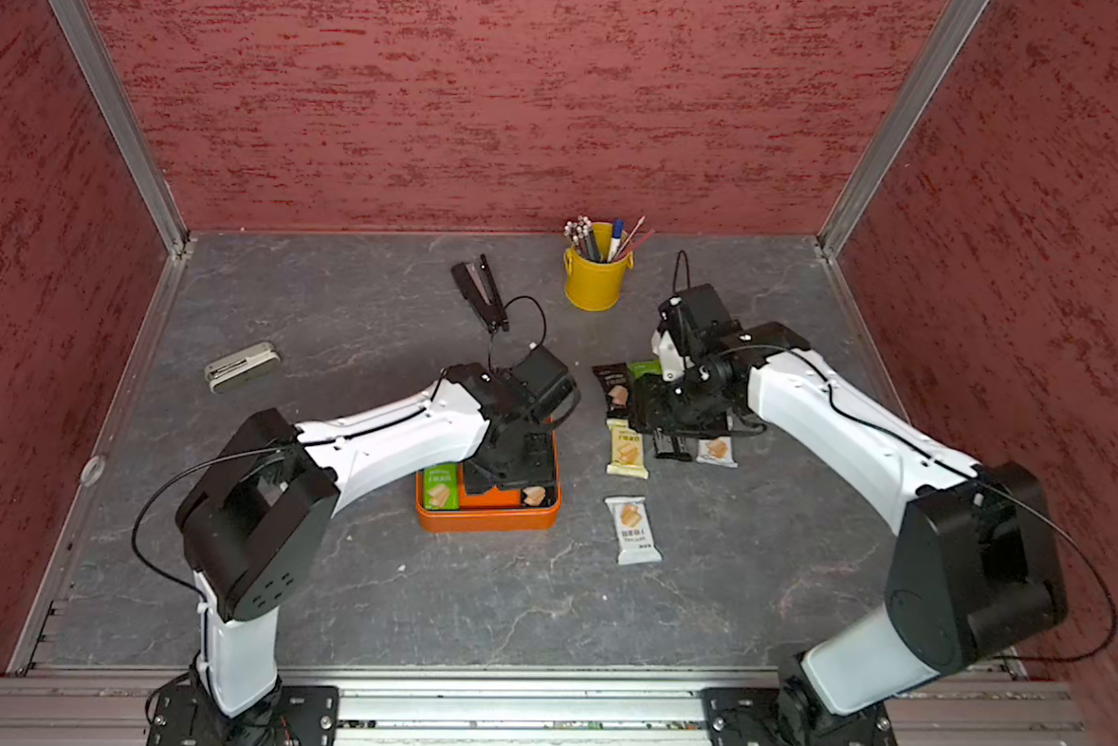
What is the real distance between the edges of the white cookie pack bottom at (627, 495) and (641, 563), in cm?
8.4
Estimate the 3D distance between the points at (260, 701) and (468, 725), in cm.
25.2
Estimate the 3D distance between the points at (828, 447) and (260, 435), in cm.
44.3
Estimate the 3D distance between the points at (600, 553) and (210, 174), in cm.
86.7
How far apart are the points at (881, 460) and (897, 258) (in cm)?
73.3
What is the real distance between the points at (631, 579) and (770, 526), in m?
0.202
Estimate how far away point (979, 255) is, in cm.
92.4
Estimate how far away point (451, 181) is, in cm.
117.7
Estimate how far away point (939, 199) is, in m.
1.002
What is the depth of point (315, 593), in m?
0.845
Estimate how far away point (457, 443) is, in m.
0.608
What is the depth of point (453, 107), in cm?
106.1
